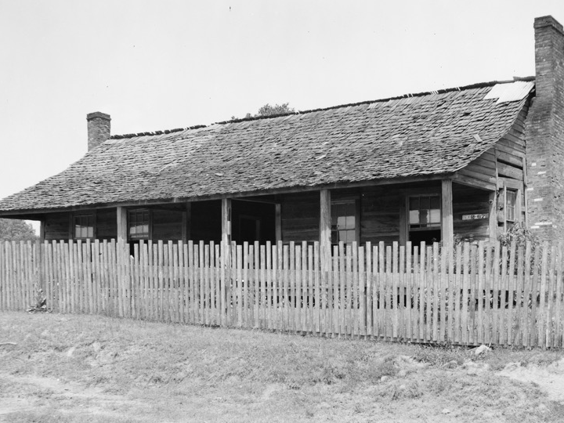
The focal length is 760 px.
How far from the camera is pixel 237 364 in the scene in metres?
12.3

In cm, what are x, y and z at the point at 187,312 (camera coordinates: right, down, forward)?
(-197, 210, 1603)

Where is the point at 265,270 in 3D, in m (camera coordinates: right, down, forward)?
(-0.31, 1.16, 14.94)

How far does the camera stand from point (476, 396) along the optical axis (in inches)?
405

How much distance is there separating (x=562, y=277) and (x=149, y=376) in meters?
6.66

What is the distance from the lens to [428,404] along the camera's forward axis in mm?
10244

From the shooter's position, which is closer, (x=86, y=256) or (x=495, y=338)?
(x=495, y=338)

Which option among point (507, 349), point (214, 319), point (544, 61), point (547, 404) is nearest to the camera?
point (547, 404)

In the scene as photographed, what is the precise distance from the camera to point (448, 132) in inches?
682

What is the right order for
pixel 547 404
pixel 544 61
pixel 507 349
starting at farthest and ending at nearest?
pixel 544 61
pixel 507 349
pixel 547 404

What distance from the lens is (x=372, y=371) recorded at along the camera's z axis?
37.9 ft

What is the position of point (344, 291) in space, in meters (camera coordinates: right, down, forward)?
(1.13, 1.46, 13.80)

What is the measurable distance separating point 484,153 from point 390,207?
106 inches

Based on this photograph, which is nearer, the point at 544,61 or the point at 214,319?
the point at 214,319

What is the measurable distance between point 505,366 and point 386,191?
7.82 meters

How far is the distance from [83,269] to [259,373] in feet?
24.7

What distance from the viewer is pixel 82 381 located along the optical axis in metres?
12.1

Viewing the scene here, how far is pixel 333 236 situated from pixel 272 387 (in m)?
8.50

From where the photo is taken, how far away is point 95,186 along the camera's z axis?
22968 millimetres

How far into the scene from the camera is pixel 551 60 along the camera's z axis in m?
19.2

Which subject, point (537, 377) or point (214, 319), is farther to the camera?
point (214, 319)

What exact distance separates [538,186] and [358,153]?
514 cm

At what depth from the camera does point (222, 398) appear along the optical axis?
10980mm
